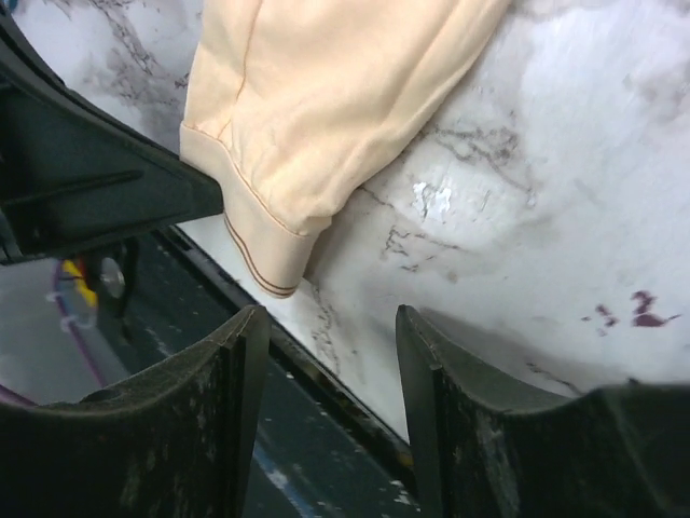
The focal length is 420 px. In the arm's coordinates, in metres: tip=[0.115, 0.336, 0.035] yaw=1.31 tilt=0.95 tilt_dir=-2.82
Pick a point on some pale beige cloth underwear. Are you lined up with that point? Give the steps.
Pale beige cloth underwear: pixel (309, 92)
Spot straight below the gripper: (366, 306)
Gap right in the image ≈ -0.004 m
Gap up in the image ≈ 0.077 m
Image right, in the arm's axes = (cos(yaw), sin(yaw)) = (cos(1.31), sin(1.31)) = (0.258, 0.966)
Image up, in the arm's axes = (-sin(yaw), cos(yaw)) = (-0.966, 0.258)
Move = gap right × image right + gap up × image up = -0.004 × (0.258, 0.966) + 0.077 × (-0.966, 0.258) = (-0.075, 0.016) m
New position = tip + move = (0.115, 0.336) + (-0.075, 0.016) = (0.040, 0.352) m
Length of the move = √((-0.075)² + 0.016²) = 0.077 m
Lined up (within 0.02 m)? 0.077 ≥ 0.02, so no
